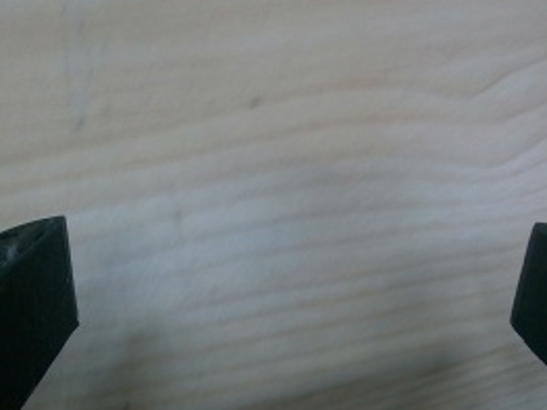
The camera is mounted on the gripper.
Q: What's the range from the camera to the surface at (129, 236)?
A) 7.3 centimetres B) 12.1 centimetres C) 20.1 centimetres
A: B
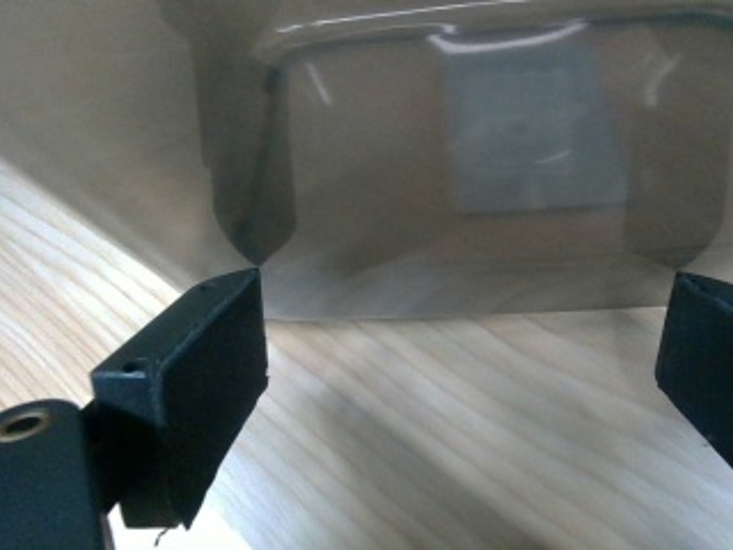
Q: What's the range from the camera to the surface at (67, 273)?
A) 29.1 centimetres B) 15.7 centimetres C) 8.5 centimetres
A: B
